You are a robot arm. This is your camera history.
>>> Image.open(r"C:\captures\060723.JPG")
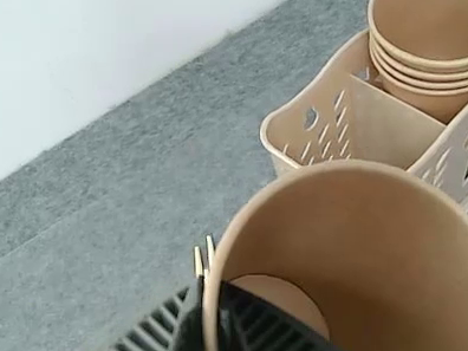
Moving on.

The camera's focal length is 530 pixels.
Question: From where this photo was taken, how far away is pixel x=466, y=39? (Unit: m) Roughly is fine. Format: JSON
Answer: {"answer_m": 0.30}

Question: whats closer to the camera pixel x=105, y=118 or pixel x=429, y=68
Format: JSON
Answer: {"answer": "pixel x=429, y=68"}

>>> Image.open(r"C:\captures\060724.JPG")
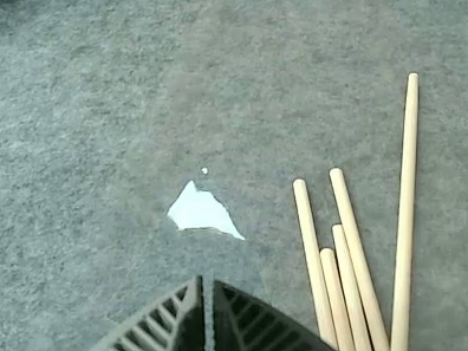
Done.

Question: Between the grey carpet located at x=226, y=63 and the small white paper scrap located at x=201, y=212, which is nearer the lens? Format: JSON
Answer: {"answer": "small white paper scrap"}

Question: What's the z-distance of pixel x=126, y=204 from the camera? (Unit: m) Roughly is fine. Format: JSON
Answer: {"answer_m": 0.25}

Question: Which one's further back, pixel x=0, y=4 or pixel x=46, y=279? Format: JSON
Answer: {"answer": "pixel x=0, y=4"}

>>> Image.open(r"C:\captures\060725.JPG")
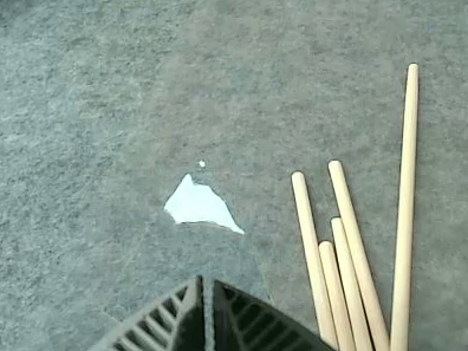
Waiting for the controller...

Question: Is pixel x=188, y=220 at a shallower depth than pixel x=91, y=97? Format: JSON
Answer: {"answer": true}

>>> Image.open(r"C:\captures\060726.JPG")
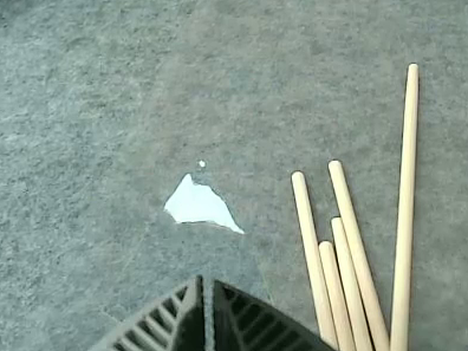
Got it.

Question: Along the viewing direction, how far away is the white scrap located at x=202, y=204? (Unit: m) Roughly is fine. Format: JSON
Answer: {"answer_m": 0.24}

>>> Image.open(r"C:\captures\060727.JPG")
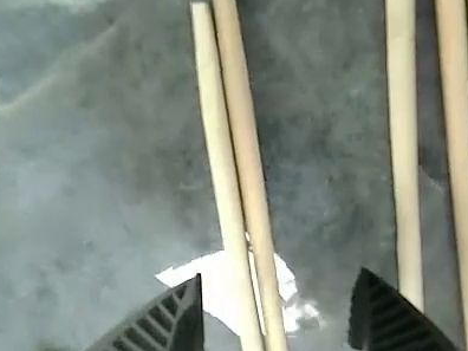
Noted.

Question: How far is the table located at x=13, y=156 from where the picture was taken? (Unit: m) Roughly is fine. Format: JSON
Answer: {"answer_m": 0.13}

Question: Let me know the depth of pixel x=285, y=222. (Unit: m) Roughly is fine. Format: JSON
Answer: {"answer_m": 0.14}

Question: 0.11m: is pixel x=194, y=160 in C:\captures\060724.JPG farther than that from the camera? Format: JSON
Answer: {"answer": true}

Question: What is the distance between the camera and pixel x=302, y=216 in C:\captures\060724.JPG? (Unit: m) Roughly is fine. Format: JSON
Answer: {"answer_m": 0.23}

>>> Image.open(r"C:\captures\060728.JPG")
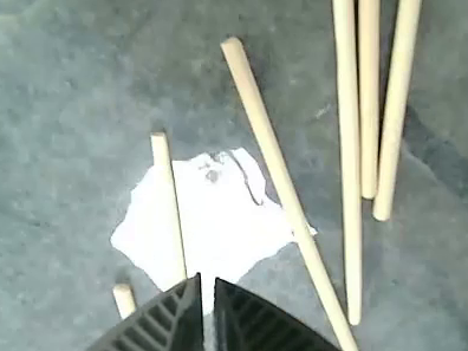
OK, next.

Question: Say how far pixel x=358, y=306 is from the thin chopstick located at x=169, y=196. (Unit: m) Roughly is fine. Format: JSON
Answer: {"answer_m": 0.08}

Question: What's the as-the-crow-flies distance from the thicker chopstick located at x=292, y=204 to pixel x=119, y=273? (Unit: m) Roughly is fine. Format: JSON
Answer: {"answer_m": 0.07}

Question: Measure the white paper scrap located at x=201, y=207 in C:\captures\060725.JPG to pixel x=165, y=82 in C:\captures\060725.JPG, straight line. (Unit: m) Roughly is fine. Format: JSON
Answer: {"answer_m": 0.08}

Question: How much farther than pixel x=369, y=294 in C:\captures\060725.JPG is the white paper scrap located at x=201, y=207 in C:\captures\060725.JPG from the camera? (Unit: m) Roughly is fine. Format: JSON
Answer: {"answer_m": 0.04}

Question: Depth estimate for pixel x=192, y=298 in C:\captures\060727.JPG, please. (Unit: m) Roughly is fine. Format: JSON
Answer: {"answer_m": 0.11}

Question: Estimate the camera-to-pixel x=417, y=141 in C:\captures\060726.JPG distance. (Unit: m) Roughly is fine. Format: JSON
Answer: {"answer_m": 0.24}

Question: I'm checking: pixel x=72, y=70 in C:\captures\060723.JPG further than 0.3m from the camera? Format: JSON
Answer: {"answer": true}

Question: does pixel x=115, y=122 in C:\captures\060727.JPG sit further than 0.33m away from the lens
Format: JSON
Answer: {"answer": false}

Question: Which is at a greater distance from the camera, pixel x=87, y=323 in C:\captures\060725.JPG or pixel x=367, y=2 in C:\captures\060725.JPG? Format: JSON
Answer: {"answer": "pixel x=367, y=2 in C:\\captures\\060725.JPG"}

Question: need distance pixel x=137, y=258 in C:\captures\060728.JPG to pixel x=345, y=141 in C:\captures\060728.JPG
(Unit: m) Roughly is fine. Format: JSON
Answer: {"answer_m": 0.08}

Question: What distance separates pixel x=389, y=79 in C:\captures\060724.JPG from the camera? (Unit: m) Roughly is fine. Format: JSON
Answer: {"answer_m": 0.27}

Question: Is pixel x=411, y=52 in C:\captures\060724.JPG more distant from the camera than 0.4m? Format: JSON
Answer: {"answer": false}

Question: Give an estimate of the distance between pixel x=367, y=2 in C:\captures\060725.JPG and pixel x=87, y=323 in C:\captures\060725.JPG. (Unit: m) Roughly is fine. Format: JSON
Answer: {"answer_m": 0.22}

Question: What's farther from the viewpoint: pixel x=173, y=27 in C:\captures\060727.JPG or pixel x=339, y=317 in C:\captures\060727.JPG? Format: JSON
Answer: {"answer": "pixel x=339, y=317 in C:\\captures\\060727.JPG"}

